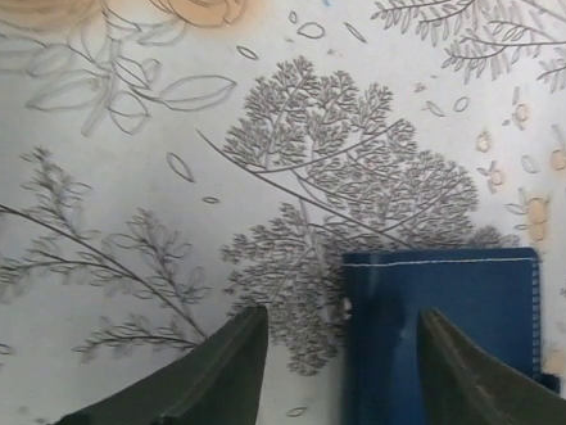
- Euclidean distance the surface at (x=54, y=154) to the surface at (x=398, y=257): 10 centimetres.
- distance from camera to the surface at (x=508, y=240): 19 centimetres.
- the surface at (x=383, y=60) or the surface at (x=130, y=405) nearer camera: The surface at (x=130, y=405).
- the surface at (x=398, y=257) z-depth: 17 centimetres.
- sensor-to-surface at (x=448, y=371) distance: 10 centimetres.
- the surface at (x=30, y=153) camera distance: 13 centimetres.
